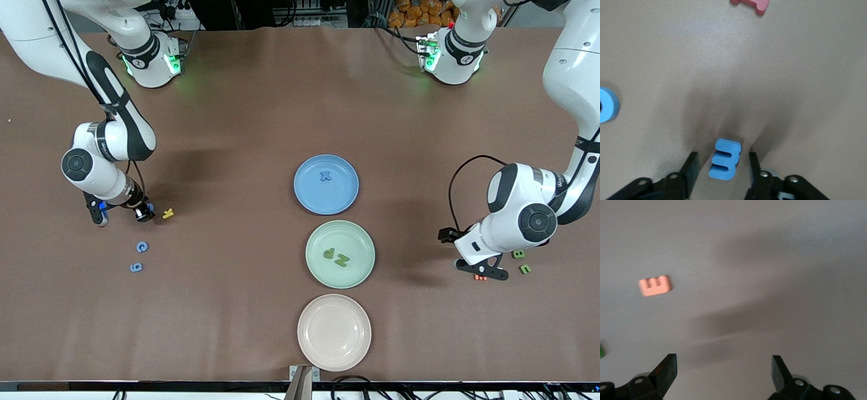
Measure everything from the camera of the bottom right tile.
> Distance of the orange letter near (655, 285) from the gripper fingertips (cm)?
approximately 12.0 centimeters
